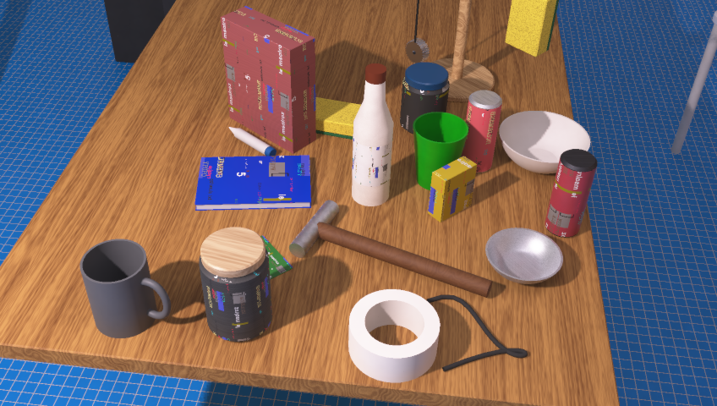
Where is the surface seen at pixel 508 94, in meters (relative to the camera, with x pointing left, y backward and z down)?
(-0.287, -1.521, -0.208)

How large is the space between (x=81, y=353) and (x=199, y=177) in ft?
1.20

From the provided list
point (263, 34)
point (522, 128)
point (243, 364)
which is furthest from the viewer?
point (522, 128)

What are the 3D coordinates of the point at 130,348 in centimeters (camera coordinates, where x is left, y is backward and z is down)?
(29.4, -102.5, 18.8)

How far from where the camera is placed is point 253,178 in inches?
50.54

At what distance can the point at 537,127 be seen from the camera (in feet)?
4.56

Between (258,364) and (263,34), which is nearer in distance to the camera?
(258,364)

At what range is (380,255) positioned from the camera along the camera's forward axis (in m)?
1.15

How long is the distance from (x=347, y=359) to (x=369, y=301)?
80 mm

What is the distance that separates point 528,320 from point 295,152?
0.50 meters

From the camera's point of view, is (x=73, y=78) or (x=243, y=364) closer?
(x=243, y=364)

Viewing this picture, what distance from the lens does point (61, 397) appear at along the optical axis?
170.9 cm

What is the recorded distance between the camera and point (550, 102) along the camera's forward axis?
150.2 cm

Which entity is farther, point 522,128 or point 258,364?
point 522,128

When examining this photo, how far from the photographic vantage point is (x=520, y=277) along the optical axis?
1.14 meters

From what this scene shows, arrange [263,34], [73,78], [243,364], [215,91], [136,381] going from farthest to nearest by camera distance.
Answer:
[73,78], [136,381], [215,91], [263,34], [243,364]

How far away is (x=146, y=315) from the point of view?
1039 millimetres

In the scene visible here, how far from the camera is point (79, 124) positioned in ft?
8.17

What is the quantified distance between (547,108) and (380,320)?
632mm

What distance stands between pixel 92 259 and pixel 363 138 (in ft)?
1.37

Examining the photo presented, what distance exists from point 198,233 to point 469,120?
46.1 centimetres

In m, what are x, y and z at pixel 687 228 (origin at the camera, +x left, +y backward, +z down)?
(-0.904, -2.184, 0.071)

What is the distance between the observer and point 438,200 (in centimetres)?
121.0
